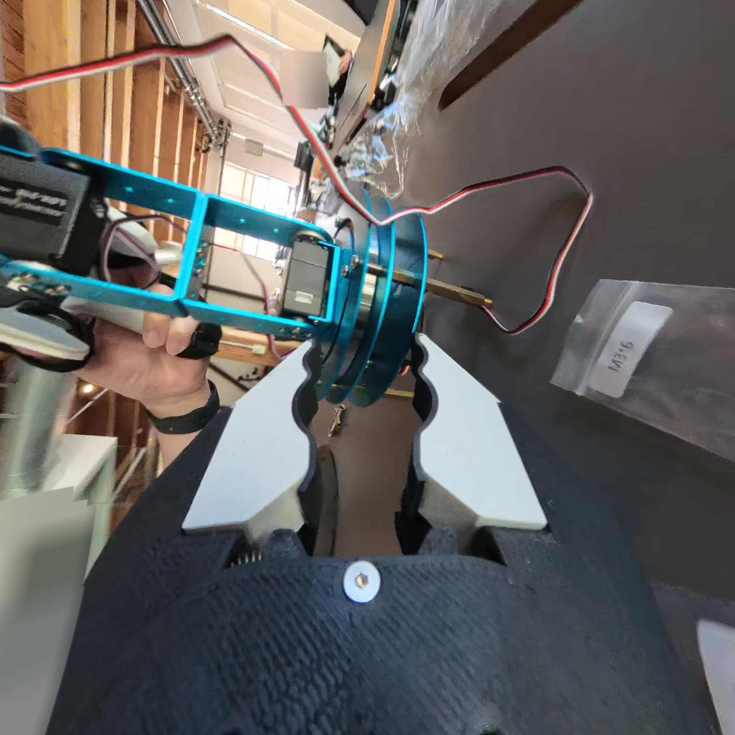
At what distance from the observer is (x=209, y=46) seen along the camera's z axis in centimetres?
13.5

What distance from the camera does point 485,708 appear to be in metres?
0.038

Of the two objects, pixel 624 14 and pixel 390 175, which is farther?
pixel 390 175

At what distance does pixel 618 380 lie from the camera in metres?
0.100

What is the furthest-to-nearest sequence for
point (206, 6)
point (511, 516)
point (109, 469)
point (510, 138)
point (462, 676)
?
point (206, 6)
point (109, 469)
point (510, 138)
point (511, 516)
point (462, 676)

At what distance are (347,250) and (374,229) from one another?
0.058ft

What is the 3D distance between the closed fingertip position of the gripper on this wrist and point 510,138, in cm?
13.8

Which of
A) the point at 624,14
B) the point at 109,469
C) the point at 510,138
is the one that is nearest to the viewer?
the point at 624,14

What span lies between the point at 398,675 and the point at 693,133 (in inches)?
6.08

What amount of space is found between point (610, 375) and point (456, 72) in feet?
0.877

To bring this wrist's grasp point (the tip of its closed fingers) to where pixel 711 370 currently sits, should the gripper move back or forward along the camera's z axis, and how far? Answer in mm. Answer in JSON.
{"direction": "back", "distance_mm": 73}

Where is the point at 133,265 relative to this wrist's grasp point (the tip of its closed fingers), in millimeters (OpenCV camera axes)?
(-161, -58, 61)

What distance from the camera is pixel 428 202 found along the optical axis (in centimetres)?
24.8

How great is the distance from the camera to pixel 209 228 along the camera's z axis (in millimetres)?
156

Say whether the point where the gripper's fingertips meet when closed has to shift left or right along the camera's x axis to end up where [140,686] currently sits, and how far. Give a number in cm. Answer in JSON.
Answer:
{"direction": "left", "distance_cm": 2.8}

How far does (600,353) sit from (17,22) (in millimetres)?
4915

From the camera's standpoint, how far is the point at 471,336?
0.173 metres

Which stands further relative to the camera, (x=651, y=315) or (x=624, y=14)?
(x=624, y=14)

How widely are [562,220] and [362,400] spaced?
12.4 cm

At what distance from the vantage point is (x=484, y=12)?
0.679ft

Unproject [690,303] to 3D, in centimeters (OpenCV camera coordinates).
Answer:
(9.0, -1.8, 8.6)

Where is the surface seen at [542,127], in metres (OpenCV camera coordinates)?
(0.084, -0.115, 0.148)

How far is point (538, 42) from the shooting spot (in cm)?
16.1

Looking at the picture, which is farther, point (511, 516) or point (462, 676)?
point (511, 516)

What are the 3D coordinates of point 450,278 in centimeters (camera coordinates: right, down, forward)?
(5.4, -5.8, 20.1)

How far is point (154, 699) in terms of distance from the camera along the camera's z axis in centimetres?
3.9

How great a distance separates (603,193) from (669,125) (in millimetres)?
22
